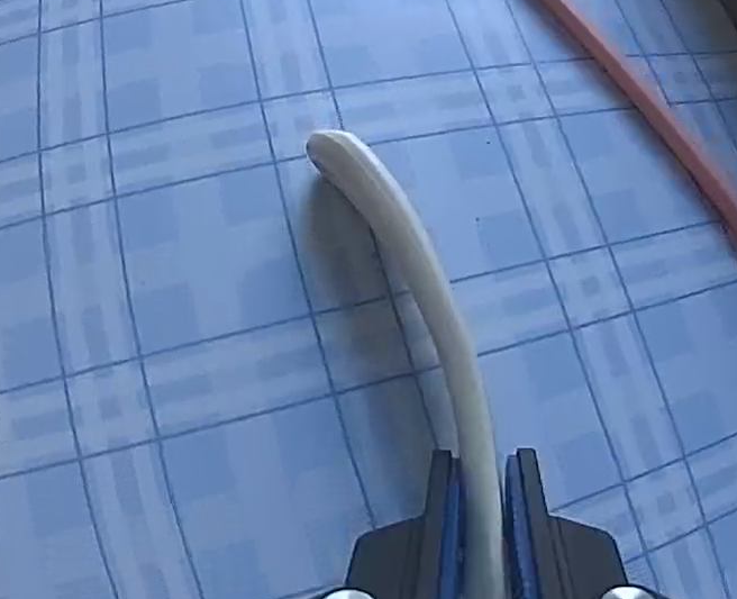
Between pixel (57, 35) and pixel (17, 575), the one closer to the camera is pixel (17, 575).
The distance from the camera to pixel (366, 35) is 6.2 inches.
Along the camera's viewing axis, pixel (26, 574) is 4.4 inches out.
